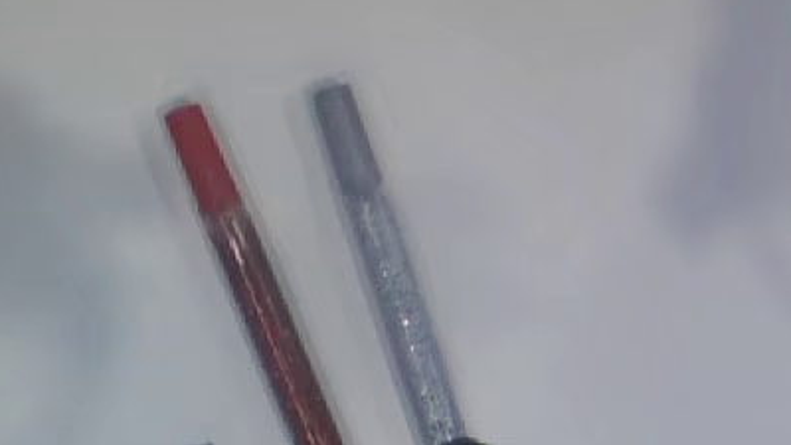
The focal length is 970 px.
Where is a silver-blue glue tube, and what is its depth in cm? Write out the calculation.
Pixel: (418, 360)
Edges: (325, 83), (445, 443)
Span in the image = √((445 - 325)² + (443 - 83)²) = 379 px
True span ≈ 12.0 cm
Distance from the camera = focal length × true span / span in the image = 970 × 12.0 / 379 = 30.7 cm
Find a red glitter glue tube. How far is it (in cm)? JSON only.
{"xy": [224, 216], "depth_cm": 29.6}
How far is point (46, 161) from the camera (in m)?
0.295
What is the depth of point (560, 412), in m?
0.315
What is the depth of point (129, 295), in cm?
29.8
